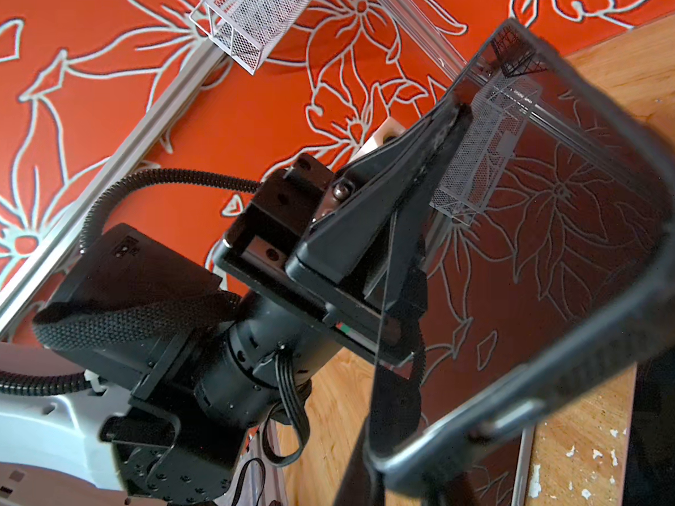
The spot at pixel [70, 197] is at a depth of 65.3 centimetres.
Between the spot at pixel [281, 142] and the spot at pixel [570, 48], the one that lies farther from the camera is the spot at pixel [281, 142].
Depth-wise, the spot at pixel [352, 84] exceeds the spot at pixel [167, 486] by 47.8 centimetres.
The camera sees the spot at pixel [206, 66] at a depth of 65.3 centimetres.
